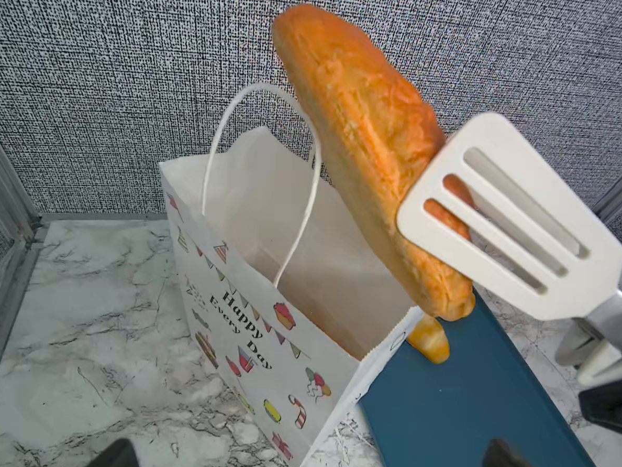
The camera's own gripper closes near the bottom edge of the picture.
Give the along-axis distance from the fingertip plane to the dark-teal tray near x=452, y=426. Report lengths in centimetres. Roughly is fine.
Roughly 25 cm ahead of the tips.
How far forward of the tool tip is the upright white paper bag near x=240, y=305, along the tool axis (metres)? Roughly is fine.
About 0.18 m along the axis.
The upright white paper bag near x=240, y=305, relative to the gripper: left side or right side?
Left.
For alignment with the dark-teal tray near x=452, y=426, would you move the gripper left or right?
Right, no doubt.
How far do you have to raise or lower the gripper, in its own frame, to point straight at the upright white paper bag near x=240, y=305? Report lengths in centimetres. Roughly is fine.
Move 8 cm down.
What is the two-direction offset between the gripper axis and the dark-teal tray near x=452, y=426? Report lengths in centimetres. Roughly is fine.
You'd move 19 cm right and 30 cm down.
